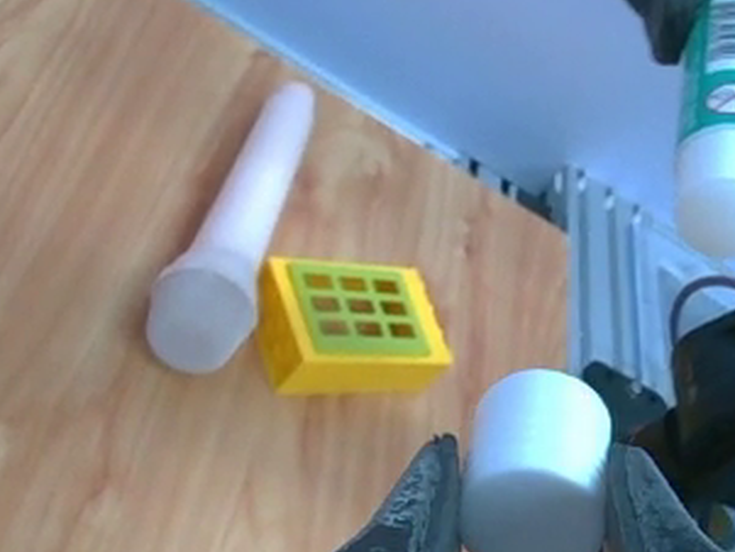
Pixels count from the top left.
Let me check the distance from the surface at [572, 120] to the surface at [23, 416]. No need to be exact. 20 inches
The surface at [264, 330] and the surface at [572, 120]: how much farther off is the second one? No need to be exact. 11 inches
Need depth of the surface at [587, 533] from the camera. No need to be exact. 5 inches
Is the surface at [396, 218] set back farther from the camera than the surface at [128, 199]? Yes
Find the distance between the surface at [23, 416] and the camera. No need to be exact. 18 inches
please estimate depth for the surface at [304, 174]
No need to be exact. 26 inches
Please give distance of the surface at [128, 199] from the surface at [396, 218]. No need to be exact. 7 inches
